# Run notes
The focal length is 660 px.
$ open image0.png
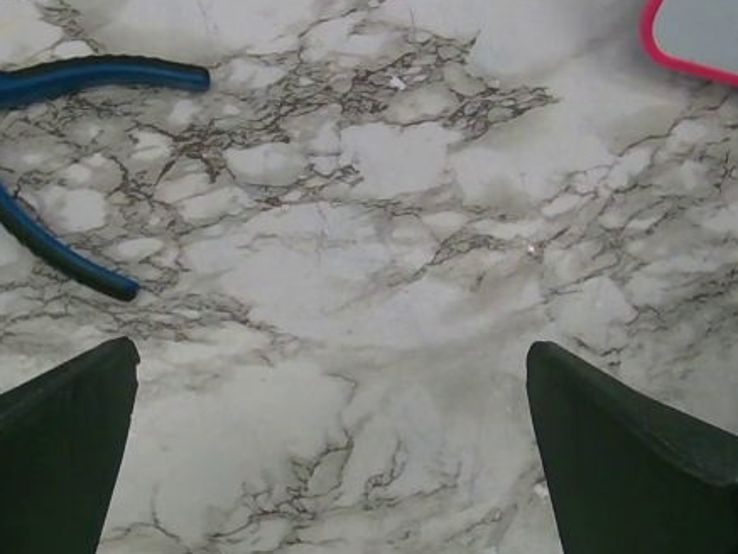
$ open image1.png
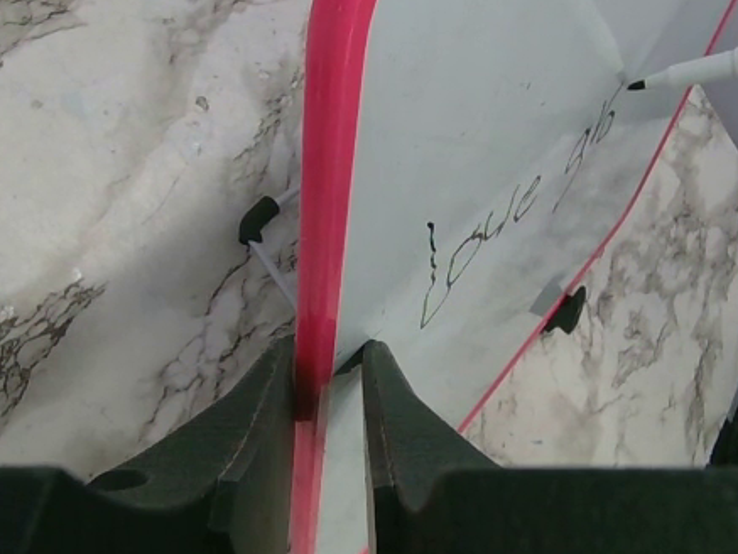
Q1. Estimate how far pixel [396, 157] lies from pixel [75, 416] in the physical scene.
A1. That's roughly 0.204m.

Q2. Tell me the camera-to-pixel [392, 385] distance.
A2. Its depth is about 0.113m.

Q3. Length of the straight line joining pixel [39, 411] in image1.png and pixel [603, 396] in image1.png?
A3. About 0.348m apart.

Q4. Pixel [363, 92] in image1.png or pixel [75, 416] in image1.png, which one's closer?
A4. pixel [363, 92] in image1.png

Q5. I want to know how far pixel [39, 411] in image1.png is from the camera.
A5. Looks like 0.251m.

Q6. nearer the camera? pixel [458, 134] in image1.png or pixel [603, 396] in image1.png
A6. Pixel [458, 134] in image1.png is closer to the camera.

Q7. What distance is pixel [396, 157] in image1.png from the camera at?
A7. 0.111m from the camera.

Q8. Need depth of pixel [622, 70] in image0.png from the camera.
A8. The camera is 0.381m from pixel [622, 70] in image0.png.

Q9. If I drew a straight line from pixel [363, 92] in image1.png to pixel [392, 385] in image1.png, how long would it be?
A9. Around 0.050m.

